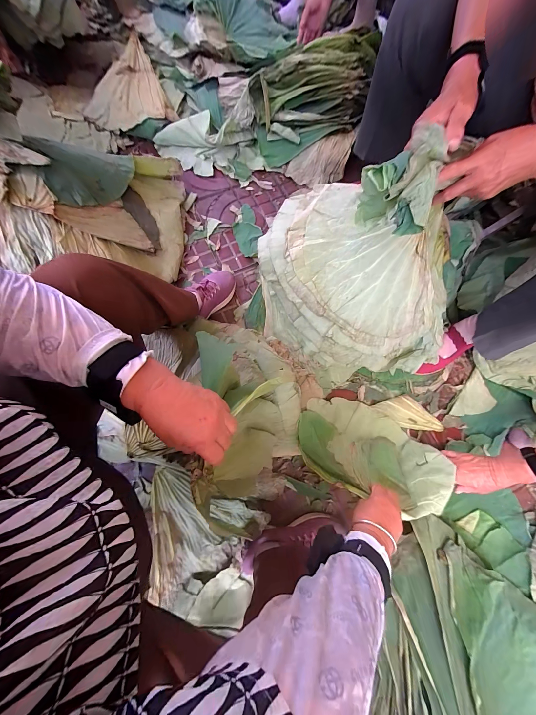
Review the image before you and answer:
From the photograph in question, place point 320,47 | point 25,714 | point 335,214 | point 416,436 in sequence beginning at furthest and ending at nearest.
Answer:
point 320,47 → point 416,436 → point 335,214 → point 25,714

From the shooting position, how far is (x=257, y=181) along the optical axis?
85.5 centimetres

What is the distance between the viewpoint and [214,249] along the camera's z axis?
802mm

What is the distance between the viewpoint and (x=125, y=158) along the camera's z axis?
2.203 ft

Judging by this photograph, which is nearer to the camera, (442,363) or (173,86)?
(442,363)

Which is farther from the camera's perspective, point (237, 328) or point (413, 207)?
point (237, 328)

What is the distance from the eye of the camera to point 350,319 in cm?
56.8

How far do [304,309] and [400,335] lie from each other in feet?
0.739

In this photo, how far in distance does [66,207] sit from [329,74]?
83.0 cm

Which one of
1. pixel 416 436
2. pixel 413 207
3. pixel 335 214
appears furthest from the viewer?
pixel 416 436

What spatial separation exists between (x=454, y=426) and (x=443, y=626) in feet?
1.349

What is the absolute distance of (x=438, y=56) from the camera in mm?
468

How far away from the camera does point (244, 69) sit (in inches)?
33.42

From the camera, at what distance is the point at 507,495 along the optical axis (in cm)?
62.9

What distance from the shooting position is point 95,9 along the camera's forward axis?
111.6 cm

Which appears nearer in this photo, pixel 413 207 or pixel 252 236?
pixel 413 207

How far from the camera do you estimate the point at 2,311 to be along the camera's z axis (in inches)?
8.98

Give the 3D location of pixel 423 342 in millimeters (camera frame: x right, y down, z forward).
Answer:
(385, -37, 622)

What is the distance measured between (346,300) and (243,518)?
56.5 centimetres

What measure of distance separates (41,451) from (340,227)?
61.5 cm

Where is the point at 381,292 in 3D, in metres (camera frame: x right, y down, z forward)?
(0.247, -0.140, 0.546)

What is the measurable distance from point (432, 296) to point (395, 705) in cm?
74.7

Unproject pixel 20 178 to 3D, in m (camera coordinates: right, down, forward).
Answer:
(-0.511, -0.370, 0.521)
